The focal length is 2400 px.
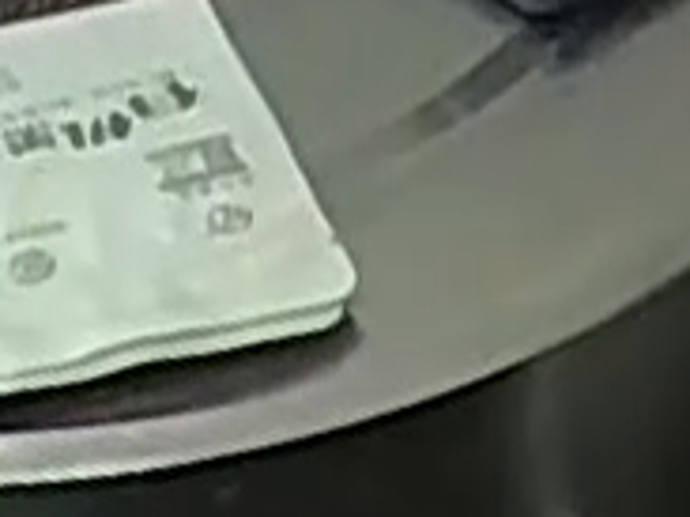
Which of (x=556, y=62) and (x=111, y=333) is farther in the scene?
(x=556, y=62)

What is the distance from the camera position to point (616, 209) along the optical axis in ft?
2.10

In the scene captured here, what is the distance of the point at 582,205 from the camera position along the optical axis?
2.110ft

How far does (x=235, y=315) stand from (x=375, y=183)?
2.81 inches

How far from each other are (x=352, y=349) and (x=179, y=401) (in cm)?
5.2

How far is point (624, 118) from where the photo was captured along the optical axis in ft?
2.23

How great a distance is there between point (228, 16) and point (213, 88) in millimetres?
40

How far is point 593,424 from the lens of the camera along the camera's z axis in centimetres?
73.7

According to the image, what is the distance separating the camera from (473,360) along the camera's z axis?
59.4 centimetres

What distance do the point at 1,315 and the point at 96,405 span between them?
0.04 metres

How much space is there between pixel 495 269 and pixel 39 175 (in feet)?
0.41

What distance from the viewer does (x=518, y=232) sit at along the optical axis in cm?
64.4

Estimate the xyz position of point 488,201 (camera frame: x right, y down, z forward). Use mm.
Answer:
(40, -16, 662)

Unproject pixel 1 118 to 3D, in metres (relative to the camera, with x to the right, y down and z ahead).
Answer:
(-0.095, -0.039, 0.668)

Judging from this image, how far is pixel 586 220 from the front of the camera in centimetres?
63.9

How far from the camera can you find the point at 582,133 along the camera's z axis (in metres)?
0.67

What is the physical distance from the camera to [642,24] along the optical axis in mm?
688

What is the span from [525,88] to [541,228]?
5.6cm

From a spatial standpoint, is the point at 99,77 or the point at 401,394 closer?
the point at 401,394

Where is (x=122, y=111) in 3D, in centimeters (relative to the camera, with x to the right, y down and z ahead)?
(-6.1, -4.1, 66.6)
